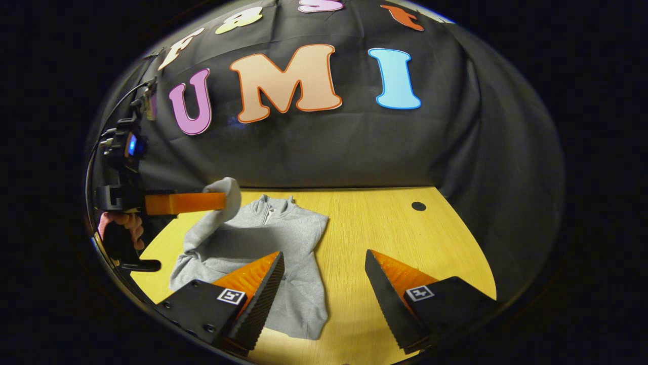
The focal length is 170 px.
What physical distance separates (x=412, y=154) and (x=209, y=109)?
2.738ft

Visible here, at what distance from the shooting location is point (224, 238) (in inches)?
16.20

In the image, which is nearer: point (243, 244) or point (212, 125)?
point (243, 244)

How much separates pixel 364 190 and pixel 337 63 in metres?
0.58

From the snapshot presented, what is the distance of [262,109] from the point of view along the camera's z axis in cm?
48.9

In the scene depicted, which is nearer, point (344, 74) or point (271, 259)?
point (271, 259)

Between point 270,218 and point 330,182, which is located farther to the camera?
point 330,182

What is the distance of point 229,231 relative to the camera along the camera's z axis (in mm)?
439

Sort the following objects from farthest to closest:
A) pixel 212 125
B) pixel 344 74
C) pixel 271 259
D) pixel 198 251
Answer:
pixel 212 125 > pixel 344 74 > pixel 198 251 > pixel 271 259

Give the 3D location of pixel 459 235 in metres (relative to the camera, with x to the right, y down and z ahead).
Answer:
(0.439, 0.178, 0.372)

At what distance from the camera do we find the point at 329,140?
56.1 centimetres

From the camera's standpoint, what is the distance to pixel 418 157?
0.57 m

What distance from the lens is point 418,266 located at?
0.32 meters

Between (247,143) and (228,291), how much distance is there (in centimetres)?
61.9

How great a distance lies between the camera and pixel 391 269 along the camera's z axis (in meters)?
0.10

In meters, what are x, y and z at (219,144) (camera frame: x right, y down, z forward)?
(-0.445, -0.203, 0.564)

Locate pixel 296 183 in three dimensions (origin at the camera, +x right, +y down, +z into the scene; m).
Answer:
(-0.116, -0.018, 0.663)

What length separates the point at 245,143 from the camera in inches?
22.28

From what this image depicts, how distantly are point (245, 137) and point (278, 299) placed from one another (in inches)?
23.81

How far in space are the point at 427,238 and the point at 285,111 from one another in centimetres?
66.1

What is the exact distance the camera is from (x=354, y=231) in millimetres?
463

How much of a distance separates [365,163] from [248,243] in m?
0.51

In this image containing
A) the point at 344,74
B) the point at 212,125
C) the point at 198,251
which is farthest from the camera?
the point at 212,125
